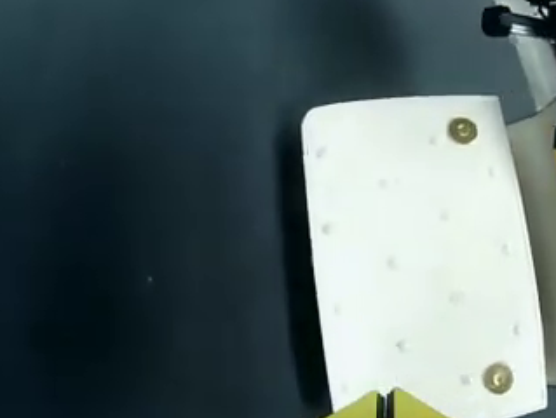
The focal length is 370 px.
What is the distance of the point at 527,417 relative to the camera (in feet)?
0.928

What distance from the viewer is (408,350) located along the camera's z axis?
0.568ft

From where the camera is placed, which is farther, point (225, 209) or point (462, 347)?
point (225, 209)

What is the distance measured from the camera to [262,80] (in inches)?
10.92

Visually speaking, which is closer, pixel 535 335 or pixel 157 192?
pixel 535 335

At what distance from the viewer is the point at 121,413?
7.07 inches

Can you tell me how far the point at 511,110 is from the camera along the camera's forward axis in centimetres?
41.6

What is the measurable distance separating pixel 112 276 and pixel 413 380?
0.181m

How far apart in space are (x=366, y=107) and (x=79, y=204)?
186 millimetres

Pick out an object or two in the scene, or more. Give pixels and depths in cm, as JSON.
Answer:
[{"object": "bag", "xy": [415, 258], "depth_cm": 18.5}]

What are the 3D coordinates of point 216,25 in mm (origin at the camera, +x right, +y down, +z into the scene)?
(-59, -150, 277)

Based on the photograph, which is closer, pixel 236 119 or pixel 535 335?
pixel 535 335

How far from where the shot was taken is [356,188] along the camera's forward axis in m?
0.202

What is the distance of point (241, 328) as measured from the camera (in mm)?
221

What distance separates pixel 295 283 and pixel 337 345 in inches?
2.66

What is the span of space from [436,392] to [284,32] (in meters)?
0.298

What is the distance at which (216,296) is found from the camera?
22.2 cm

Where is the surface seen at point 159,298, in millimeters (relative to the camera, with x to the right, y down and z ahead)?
(-73, 50, 209)
